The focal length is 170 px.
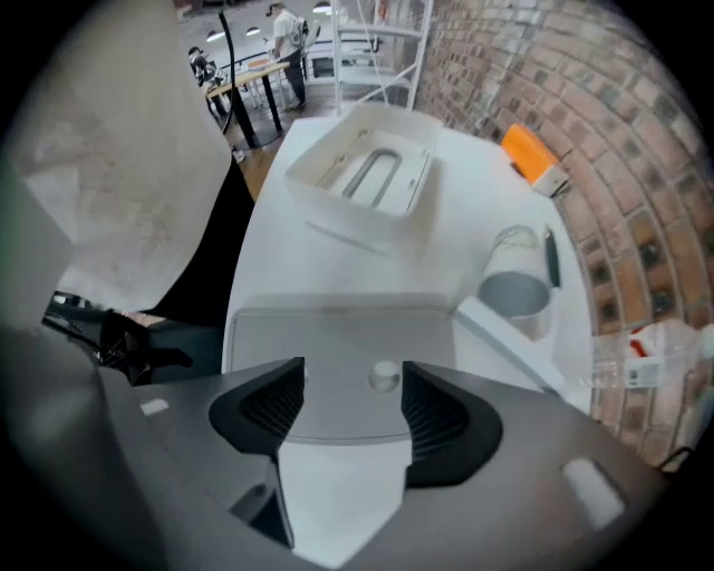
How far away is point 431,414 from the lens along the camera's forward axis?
0.058 metres

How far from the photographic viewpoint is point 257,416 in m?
0.048

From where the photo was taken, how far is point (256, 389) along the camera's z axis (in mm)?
50

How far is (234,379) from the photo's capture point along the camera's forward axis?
0.168ft
